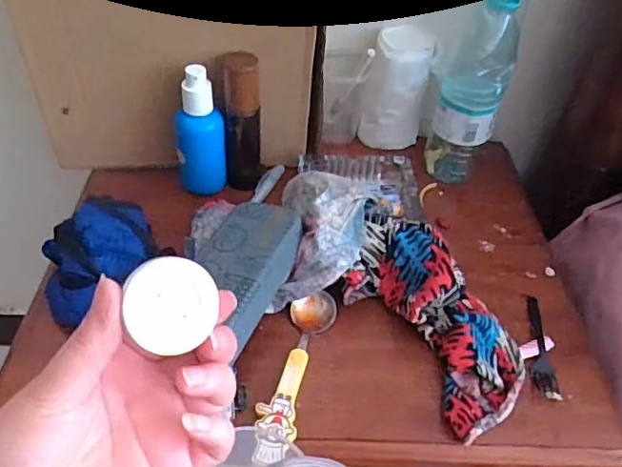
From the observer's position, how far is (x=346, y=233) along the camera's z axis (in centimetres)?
47.6

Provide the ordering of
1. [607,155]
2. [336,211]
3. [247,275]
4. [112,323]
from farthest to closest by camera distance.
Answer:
[607,155], [336,211], [247,275], [112,323]

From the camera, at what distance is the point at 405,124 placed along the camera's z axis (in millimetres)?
634

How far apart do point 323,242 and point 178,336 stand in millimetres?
248

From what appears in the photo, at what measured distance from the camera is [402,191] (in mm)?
572

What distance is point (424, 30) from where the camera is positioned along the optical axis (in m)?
0.587

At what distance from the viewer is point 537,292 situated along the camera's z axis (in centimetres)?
52.0

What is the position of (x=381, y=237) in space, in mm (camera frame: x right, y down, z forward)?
(61, 4, 480)

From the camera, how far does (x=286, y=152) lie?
1.975ft

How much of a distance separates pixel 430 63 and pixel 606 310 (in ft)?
1.008

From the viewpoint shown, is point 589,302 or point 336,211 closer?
point 336,211

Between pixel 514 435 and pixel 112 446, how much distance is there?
0.302 m

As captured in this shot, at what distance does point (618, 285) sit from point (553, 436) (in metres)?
0.200

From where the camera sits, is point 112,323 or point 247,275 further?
point 247,275

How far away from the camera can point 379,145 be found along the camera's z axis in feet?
2.149

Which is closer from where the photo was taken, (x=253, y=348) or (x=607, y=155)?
(x=253, y=348)

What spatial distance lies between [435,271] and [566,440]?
16.0 centimetres

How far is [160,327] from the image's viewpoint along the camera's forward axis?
0.229 meters

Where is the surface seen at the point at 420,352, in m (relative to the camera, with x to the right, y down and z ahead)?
(0.093, 0.100, 0.468)

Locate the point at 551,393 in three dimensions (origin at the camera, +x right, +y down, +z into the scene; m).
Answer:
(0.193, 0.128, 0.444)

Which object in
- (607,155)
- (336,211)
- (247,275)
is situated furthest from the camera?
(607,155)

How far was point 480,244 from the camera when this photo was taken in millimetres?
561

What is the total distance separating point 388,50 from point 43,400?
1.535 ft
